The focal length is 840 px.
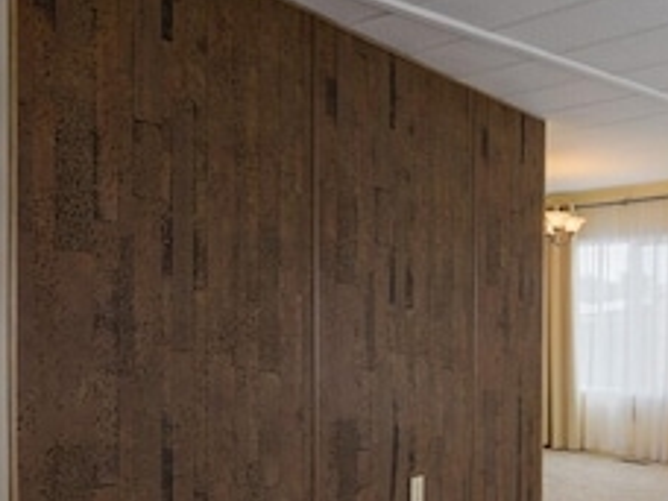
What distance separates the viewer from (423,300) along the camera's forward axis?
13.0ft

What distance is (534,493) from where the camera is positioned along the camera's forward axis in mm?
4698

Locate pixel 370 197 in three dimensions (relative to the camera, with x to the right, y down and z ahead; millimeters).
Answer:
(176, -219, 3699)

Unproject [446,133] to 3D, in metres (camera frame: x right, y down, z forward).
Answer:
(0.57, -0.57, 4.19)

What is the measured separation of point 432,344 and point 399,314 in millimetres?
292

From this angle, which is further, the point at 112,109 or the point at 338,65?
the point at 338,65

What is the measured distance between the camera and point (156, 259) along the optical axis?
2797 millimetres

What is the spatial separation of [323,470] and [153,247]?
1.18 m

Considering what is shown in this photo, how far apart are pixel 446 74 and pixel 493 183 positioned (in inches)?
26.6

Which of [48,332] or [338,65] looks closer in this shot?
[48,332]

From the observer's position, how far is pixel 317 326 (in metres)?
3.38

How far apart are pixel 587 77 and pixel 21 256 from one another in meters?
2.75

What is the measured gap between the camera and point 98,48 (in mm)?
2688

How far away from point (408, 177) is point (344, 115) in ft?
1.65

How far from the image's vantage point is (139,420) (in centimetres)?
270

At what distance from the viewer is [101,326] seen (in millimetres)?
2624

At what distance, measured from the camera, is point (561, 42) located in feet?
11.7

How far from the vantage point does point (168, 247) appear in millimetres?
2836

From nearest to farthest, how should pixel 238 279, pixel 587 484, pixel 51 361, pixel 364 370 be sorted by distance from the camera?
pixel 51 361
pixel 238 279
pixel 364 370
pixel 587 484

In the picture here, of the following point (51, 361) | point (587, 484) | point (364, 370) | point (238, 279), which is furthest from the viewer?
point (587, 484)

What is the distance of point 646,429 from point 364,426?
4.10 metres

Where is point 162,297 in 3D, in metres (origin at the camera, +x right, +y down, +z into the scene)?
(-0.53, 0.16, 2.81)

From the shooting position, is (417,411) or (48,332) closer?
(48,332)
